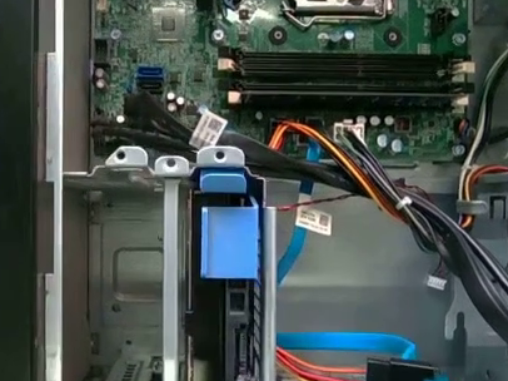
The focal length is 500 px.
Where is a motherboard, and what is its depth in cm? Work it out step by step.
Pixel: (322, 18)
Endpoints: (94, 35), (468, 35)
Size in the image = 468 - 94 = 374 px
Physical size ≈ 24.2 cm
Distance from the camera = focal length × physical size / size in the image = 500 × 24.2 / 374 = 32.4 cm
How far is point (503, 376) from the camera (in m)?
0.29
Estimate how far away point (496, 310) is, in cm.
21.8
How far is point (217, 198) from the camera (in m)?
0.18
